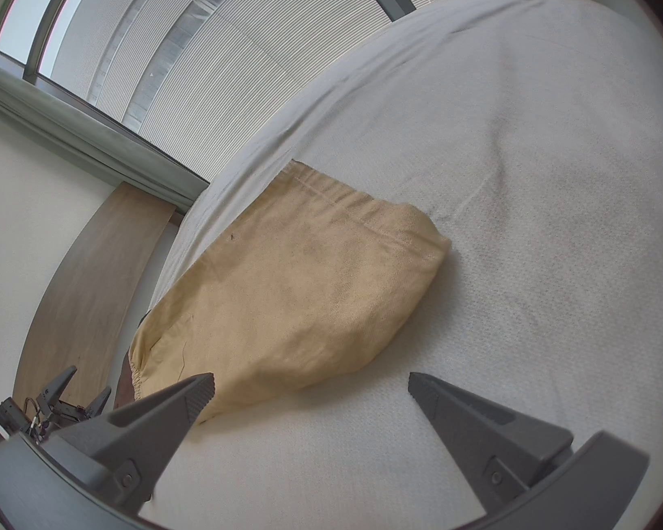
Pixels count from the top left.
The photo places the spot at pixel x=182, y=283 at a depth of 278 millimeters.
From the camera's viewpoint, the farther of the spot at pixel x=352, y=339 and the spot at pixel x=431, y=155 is the spot at pixel x=431, y=155.
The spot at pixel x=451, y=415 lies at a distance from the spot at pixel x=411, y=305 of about 50 millimeters.
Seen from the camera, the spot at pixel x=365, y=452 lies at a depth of 85 millimeters.
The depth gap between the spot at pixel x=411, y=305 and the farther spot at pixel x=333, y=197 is 85 millimeters.
